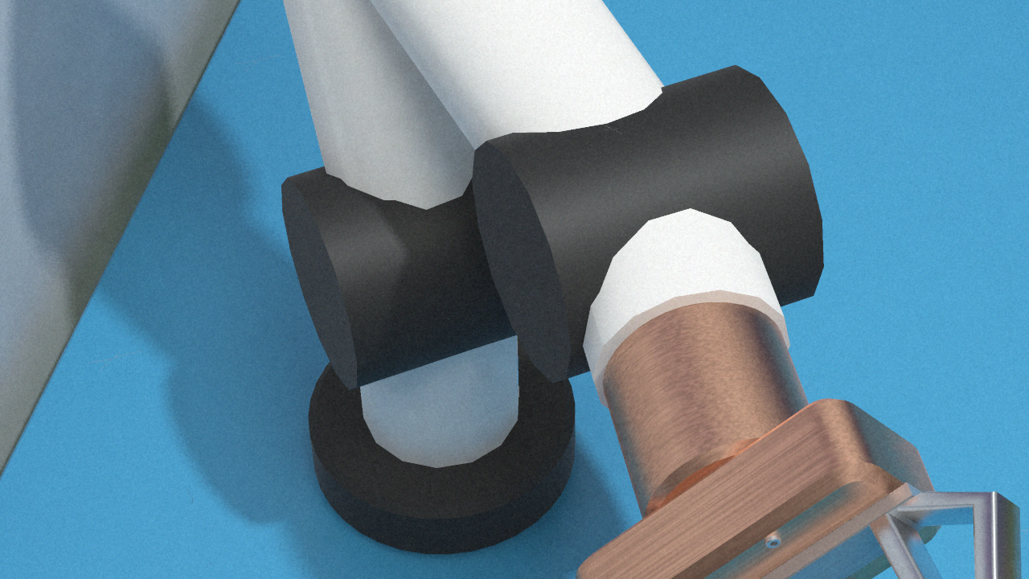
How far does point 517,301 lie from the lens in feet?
2.82

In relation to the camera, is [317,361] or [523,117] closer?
[523,117]

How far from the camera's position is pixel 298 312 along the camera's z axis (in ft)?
3.71

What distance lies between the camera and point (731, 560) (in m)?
0.72

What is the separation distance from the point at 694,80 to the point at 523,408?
0.24 meters

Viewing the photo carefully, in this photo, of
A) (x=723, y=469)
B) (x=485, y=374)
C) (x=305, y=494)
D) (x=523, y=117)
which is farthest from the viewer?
(x=305, y=494)

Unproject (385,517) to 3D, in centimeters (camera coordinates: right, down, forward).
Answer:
(-5.8, 10.2, 101.3)

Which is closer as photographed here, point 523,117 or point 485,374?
point 523,117

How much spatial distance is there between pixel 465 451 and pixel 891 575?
20.0cm

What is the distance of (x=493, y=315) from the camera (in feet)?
3.08

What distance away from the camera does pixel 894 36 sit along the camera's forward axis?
4.135ft

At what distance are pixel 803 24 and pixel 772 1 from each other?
0.03 m

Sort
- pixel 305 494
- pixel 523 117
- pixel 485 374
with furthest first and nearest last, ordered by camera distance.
1. pixel 305 494
2. pixel 485 374
3. pixel 523 117

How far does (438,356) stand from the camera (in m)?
0.95

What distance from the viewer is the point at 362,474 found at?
3.340 feet

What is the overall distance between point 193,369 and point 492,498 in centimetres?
18.5

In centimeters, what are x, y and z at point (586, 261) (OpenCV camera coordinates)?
(2.5, -1.0, 79.8)

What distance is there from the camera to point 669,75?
1242 mm

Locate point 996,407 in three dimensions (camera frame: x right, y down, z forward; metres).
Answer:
(0.230, 0.056, 1.082)

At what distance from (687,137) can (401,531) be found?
0.28 m

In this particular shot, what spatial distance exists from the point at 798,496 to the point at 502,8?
0.753 feet

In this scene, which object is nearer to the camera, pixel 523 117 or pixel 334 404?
pixel 523 117

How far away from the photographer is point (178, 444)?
1076 millimetres
